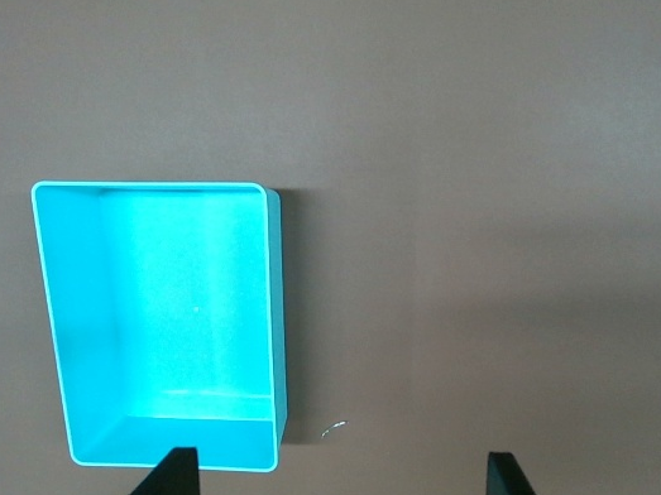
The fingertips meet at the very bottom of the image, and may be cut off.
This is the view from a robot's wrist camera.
Need depth of the bin @ 276,315 from the camera. Report lengths in millimeters. Just the number.
Answer: 565
How far is the bin @ 276,315 laterally from where the fingertips are? Report lengths in millimeters. Just the number. Count right as positive.
Answer: -103
